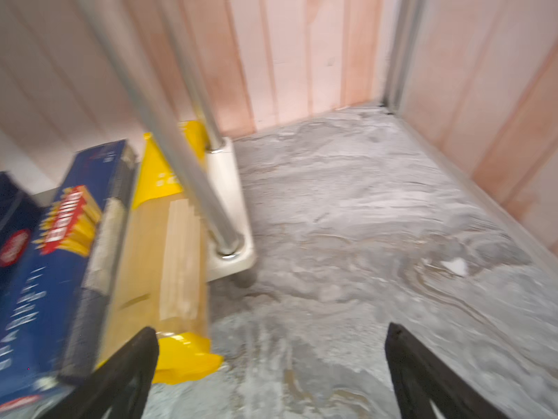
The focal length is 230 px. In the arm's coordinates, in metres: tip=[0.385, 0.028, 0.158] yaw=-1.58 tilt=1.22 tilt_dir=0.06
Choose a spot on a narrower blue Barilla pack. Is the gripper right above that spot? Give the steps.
Narrower blue Barilla pack: pixel (13, 377)
Where the gripper would land: (304, 393)
Error right in the picture ≈ -0.172 m
Error up in the picture ≈ -0.003 m
Picture right, in the arm's axes = (cos(yaw), sin(yaw)) = (cos(-1.58), sin(-1.58)) = (-0.009, -1.000)
Picture up, in the arm's axes = (-sin(yaw), cos(yaw)) = (1.000, -0.009)
Move = error right × picture right + error up × picture up = -0.172 × (-0.009, -1.000) + (-0.003) × (1.000, -0.009) = (-0.001, 0.172) m
Goal = tip + move = (0.385, 0.028) + (-0.001, 0.172) = (0.384, 0.200) m
Length of the move = √((-0.001)² + 0.172²) = 0.172 m
Lined up (within 0.02 m)? 0.172 ≥ 0.02, so no
